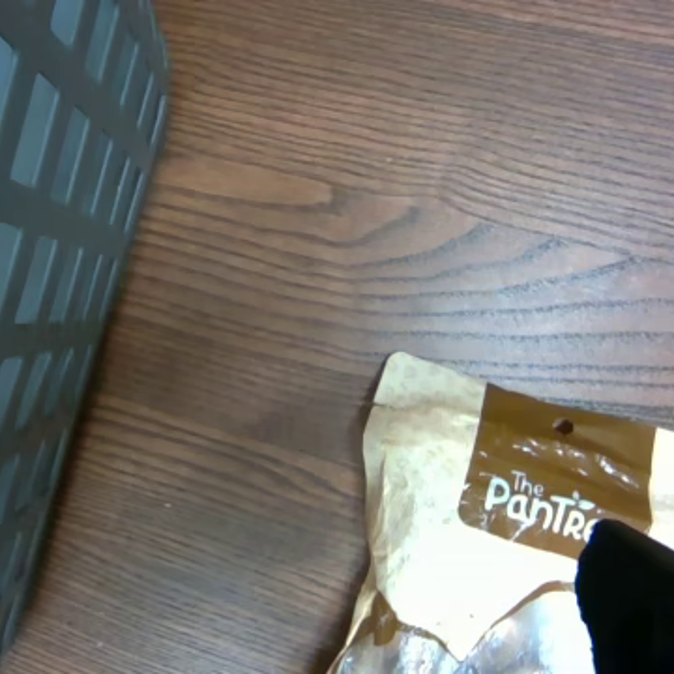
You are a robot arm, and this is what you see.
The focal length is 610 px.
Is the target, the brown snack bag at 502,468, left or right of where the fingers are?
right
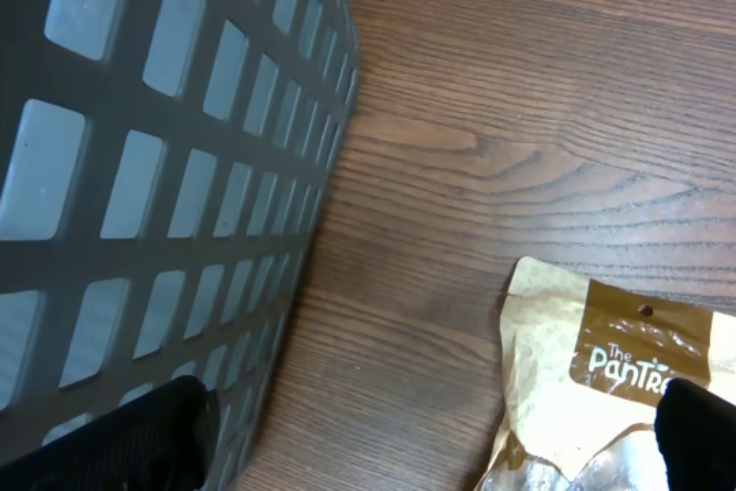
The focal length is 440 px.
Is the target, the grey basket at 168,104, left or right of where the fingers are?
left
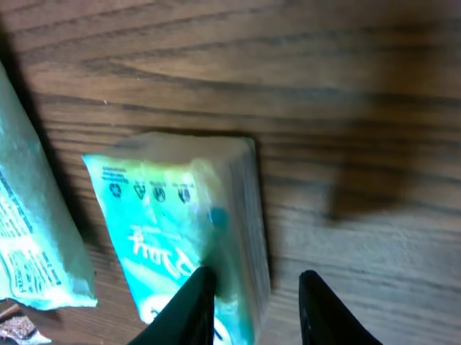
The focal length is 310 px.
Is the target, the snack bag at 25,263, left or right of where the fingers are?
left
